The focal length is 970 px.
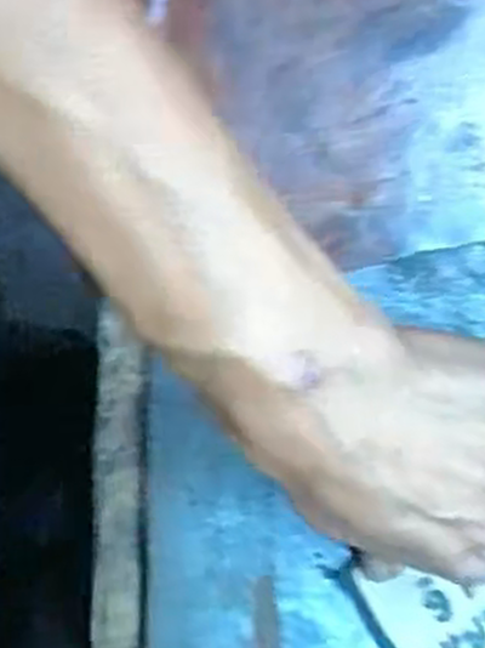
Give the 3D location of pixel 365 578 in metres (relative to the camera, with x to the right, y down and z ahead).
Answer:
(0.048, 0.098, 0.402)

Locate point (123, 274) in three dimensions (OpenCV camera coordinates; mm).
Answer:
(-31, -13, 255)

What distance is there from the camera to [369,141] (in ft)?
1.35

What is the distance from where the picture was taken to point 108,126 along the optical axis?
23.3 cm

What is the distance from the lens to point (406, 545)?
31.6 cm

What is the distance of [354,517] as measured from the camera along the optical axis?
11.99 inches

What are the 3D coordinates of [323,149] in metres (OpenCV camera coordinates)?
(0.035, -0.075, 0.410)

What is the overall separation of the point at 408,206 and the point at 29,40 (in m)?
0.23

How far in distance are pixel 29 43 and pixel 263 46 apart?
0.20 metres

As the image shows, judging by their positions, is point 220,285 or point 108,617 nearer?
point 220,285

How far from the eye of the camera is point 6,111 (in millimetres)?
226

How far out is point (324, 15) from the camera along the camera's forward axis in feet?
1.35

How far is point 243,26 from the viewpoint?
405 millimetres

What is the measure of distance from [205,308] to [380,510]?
0.291 ft

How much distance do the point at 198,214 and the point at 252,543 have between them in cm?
19.4

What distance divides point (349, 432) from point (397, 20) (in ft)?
0.70

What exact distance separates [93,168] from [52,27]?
3.6 centimetres

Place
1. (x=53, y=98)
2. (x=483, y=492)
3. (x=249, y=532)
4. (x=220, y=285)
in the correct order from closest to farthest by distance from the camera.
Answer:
1. (x=53, y=98)
2. (x=220, y=285)
3. (x=483, y=492)
4. (x=249, y=532)

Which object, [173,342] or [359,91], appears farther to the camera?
[359,91]

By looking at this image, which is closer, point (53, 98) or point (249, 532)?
point (53, 98)

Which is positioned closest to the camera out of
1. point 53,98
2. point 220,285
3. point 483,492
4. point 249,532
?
point 53,98

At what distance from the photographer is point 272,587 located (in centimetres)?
40.5

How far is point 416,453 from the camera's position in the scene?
296 mm
